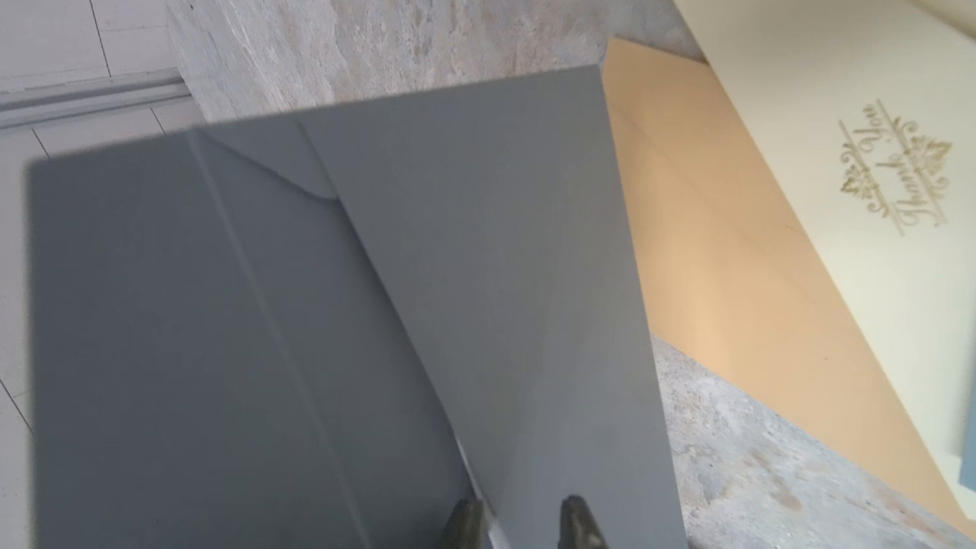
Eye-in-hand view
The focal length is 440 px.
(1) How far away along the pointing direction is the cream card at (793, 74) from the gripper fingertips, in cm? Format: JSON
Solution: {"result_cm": 8.1}
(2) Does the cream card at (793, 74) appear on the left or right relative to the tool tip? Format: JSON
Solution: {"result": "right"}
